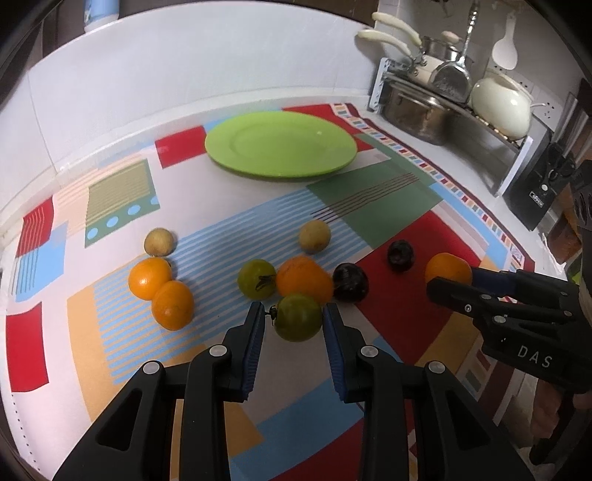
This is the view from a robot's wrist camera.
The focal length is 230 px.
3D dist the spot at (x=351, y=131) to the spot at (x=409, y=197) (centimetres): 19.3
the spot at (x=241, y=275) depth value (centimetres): 15.3
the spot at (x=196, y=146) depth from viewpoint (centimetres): 29.1
